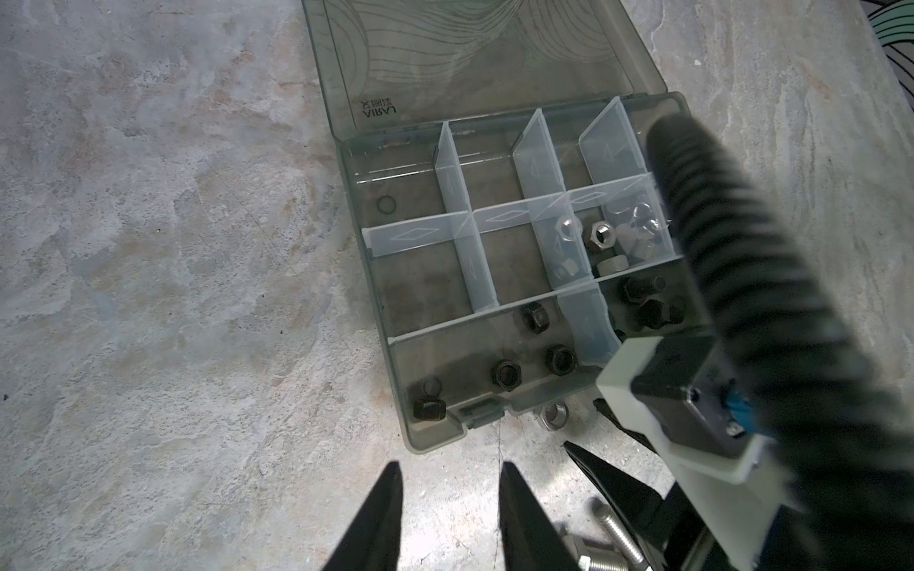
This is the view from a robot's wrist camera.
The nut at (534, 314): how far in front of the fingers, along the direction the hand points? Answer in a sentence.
The along-axis distance from the fingertips to the nut at (534, 314) works out to 15.3cm.

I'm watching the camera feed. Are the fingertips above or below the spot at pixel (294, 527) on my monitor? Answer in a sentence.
The fingertips appear above the spot at pixel (294, 527) in the picture.

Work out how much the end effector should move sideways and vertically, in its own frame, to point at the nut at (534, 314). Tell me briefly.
It's 6.8cm right and 3.7cm down in the gripper's frame.

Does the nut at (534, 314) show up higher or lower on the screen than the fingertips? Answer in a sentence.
In the picture, the nut at (534, 314) appears higher than the fingertips.

